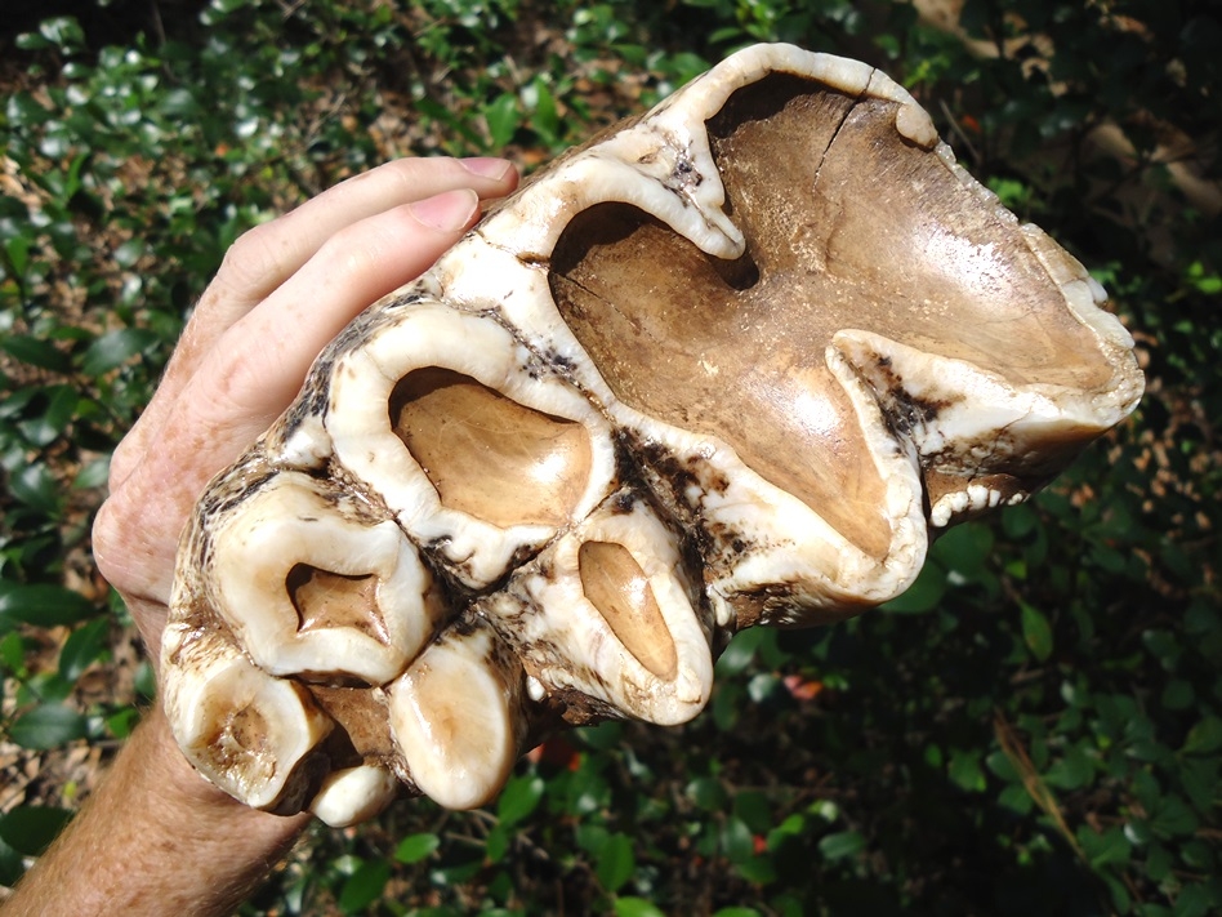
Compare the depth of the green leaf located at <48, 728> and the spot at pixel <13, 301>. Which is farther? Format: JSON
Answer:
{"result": "spot at pixel <13, 301>"}
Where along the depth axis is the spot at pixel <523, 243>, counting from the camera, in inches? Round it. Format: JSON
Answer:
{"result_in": 11}
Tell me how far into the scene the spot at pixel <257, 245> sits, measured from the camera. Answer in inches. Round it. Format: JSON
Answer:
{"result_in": 15}
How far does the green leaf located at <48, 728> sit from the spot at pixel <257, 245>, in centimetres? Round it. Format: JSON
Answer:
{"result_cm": 18}
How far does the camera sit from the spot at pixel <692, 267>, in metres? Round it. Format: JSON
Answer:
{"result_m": 0.29}
